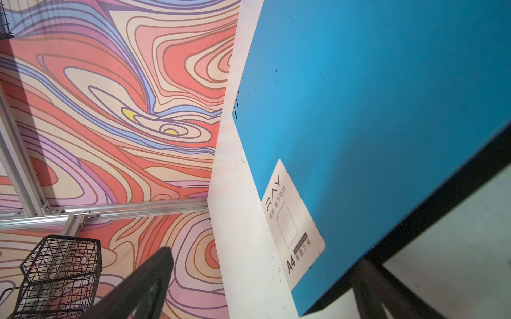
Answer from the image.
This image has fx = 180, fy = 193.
(1) Compute the lateral displacement of the blue cover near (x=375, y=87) from the center of the fingertips.
[A] 2.1 inches right [B] 2.1 inches left
Solution: A
(2) How far into the scene is the blue cover, counting from the camera?
[A] 4.6 inches [B] 3.1 inches
Solution: B
(3) How far forward must the end effector still travel before its fingertips come level with the white label, in inches?
Solution: 1.2 inches
(4) Tell me whether the hand should shift up or down, as the wrist camera sees it, to point at the blue cover.
[A] up [B] down
Solution: A
(5) Sighting down the gripper, is the white label within 1 inch of that line?
[A] Yes [B] No
Solution: B
